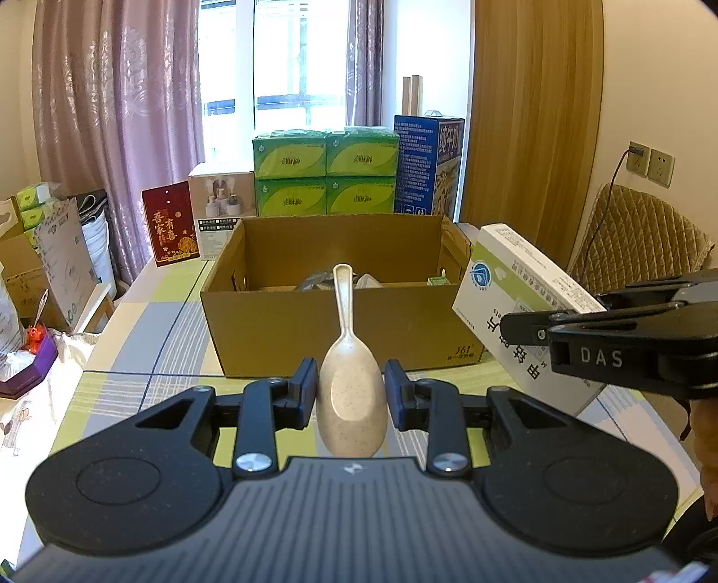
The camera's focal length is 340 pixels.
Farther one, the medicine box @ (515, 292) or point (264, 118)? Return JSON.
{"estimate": "point (264, 118)"}
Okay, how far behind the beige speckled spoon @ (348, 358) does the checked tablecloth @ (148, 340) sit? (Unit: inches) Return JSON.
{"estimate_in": 11.2}
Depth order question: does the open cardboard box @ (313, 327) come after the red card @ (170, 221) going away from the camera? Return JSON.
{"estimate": false}
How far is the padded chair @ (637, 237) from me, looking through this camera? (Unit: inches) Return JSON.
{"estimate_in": 25.7}
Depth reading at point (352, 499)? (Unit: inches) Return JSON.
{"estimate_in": 2.0}
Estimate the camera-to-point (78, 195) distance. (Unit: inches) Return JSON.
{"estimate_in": 47.2}
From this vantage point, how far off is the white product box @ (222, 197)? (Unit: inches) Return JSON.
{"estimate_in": 22.8}
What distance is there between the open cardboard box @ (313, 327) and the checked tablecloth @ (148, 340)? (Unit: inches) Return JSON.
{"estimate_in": 11.1}
